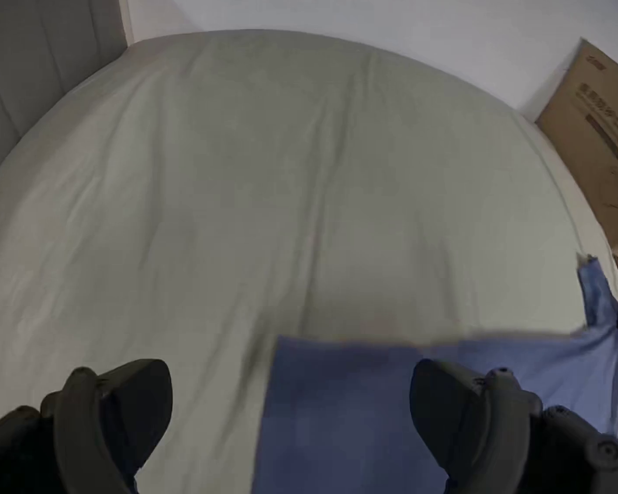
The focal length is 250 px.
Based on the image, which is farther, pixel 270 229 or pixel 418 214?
pixel 418 214

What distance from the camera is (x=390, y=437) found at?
12.3 centimetres

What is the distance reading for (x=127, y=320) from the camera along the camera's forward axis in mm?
132

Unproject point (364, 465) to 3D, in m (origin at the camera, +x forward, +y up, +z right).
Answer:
(0.112, -0.134, 0.038)

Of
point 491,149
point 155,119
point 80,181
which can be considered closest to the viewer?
point 80,181

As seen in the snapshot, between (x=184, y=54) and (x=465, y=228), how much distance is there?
583mm

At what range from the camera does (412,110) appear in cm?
34.0

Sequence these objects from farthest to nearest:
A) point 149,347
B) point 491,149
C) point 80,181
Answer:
point 491,149
point 80,181
point 149,347

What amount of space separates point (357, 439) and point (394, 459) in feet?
0.108

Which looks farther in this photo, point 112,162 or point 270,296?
point 112,162

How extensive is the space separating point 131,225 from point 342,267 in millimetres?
171

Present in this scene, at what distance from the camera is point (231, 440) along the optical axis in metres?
0.110

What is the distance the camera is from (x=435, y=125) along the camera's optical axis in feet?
1.072

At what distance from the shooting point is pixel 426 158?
0.271m

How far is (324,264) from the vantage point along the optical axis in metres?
0.177

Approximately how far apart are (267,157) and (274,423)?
0.216m

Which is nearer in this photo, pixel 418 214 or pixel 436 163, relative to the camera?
pixel 418 214

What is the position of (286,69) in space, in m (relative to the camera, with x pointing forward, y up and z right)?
(0.349, 0.299, -0.032)

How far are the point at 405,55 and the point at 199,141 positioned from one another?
0.702 m

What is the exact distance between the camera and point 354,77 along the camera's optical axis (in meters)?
0.369

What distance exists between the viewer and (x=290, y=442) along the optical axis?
0.377ft

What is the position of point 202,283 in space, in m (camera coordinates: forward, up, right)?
(0.155, -0.024, -0.071)

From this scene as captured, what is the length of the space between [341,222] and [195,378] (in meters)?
0.155
